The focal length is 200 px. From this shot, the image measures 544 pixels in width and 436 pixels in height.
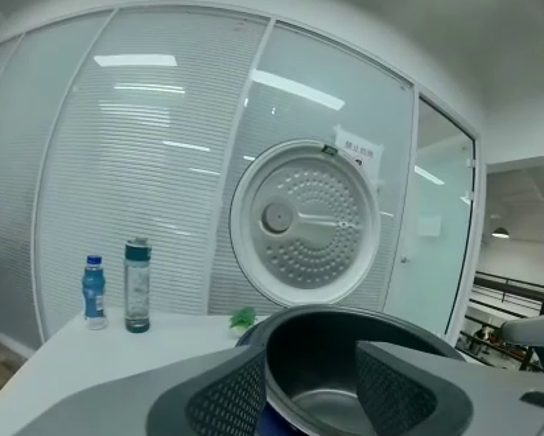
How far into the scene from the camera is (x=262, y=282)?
27.1cm

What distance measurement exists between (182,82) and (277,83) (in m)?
0.50

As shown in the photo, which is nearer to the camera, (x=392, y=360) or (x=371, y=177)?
(x=392, y=360)

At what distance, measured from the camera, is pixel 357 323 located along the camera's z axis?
0.820 feet

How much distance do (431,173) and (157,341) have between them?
186.2 cm

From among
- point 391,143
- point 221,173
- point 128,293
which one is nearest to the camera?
point 128,293

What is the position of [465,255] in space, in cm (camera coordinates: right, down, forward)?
(170.8, 29.2, 126.0)

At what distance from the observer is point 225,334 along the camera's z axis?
542mm

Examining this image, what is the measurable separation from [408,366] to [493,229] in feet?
18.02

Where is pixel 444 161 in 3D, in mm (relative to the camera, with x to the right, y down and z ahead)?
(1401, -523, 1290)

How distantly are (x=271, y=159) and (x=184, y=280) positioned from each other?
85.3 centimetres

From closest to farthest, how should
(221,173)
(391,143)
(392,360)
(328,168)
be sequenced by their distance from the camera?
(392,360), (328,168), (221,173), (391,143)

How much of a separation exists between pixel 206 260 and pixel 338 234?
2.525 ft

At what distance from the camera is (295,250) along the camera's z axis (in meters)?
0.30

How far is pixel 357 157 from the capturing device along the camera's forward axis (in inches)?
42.19

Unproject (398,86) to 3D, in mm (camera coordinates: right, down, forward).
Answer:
(852, -985, 1153)

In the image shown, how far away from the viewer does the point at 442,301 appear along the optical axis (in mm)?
1296

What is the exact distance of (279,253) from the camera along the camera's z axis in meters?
0.29

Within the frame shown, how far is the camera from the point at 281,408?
10.4cm

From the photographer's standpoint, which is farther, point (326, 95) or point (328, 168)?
point (326, 95)

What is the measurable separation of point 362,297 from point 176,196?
3.832 feet

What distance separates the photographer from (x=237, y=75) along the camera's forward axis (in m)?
0.99
